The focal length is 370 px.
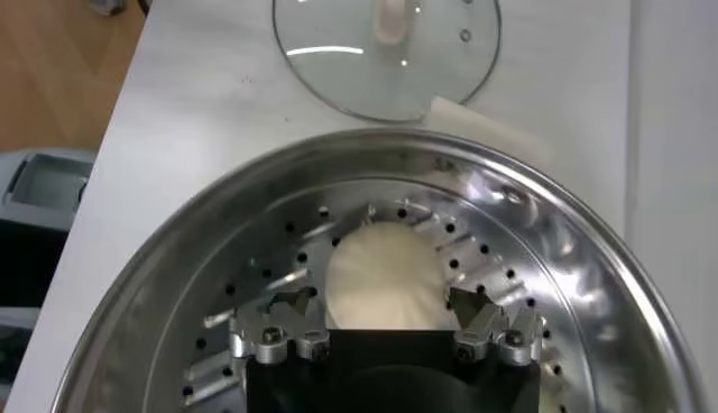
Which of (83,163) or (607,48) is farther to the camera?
(83,163)

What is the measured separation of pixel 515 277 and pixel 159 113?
0.40 metres

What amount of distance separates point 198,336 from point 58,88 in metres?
1.31

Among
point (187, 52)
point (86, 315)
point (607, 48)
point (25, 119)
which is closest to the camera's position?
point (86, 315)

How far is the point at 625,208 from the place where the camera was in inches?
17.04

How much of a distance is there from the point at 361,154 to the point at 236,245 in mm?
100

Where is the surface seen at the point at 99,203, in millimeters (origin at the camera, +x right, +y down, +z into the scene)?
(-276, -5, 381)

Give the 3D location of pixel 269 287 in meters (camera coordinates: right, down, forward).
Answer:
(-0.061, 0.052, 0.239)

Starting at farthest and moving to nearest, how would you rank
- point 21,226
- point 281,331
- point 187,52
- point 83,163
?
1. point 83,163
2. point 21,226
3. point 187,52
4. point 281,331

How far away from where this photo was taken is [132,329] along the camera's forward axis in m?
0.18

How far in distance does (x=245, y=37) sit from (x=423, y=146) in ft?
1.10

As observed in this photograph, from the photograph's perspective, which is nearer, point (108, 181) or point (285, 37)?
point (108, 181)

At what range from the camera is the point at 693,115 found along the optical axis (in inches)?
18.20

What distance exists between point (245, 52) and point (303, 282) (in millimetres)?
314

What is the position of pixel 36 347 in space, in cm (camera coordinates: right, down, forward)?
(-31.2, 13.3, 34.8)

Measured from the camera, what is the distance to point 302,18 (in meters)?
0.44

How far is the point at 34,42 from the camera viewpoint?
1.15m

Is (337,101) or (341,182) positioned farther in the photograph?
(337,101)

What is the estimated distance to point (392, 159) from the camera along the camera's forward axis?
0.22 metres

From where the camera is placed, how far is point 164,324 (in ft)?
0.70

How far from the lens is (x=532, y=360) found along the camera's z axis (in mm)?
148

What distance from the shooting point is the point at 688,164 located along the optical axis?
44.6 centimetres

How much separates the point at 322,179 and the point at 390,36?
25.6 cm
